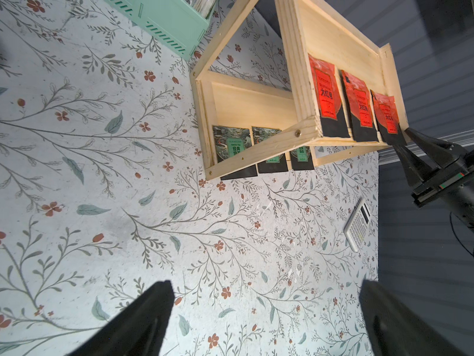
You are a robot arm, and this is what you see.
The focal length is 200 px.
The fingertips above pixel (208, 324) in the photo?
yes
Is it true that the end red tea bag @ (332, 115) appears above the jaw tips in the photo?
yes
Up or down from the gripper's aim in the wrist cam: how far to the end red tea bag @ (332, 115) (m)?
up 0.046 m
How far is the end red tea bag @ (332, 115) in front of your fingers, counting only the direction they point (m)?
about 0.162 m
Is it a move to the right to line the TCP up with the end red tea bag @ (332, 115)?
yes
